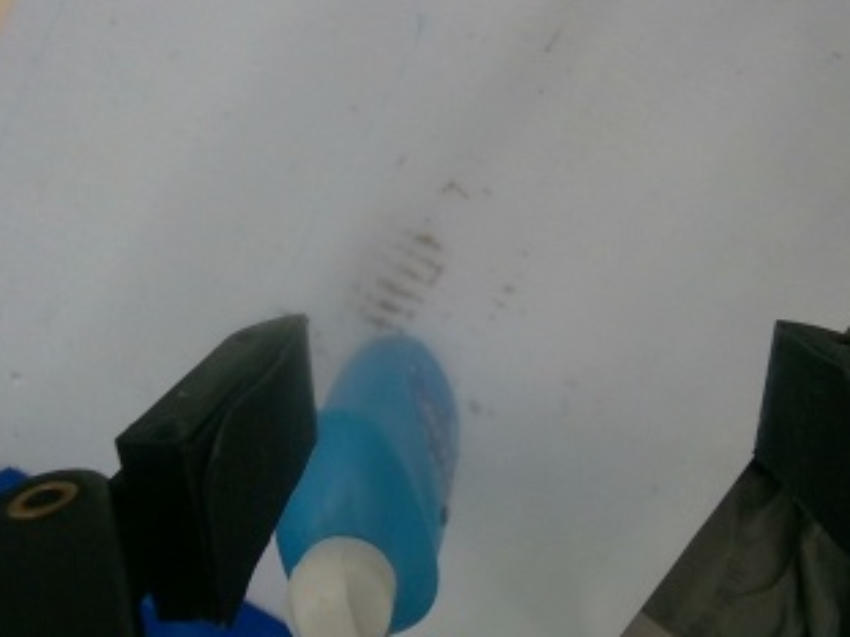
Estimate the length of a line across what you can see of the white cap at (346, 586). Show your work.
Real size ≈ 3.2 cm
Opposite edges: (288, 586), (394, 586)
Apparent size = 394 - 288 = 106 px
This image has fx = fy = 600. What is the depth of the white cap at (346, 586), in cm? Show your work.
Distance = focal length × real size / apparent size = 600 × 3.2 / 106 = 18.1 cm
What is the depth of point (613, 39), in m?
0.327
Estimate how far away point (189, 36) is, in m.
0.330
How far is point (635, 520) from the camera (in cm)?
37.2
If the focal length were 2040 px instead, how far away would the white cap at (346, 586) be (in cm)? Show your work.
Distance = focal length × real size / apparent size = 2040 × 3.2 / 106 = 61.6 cm
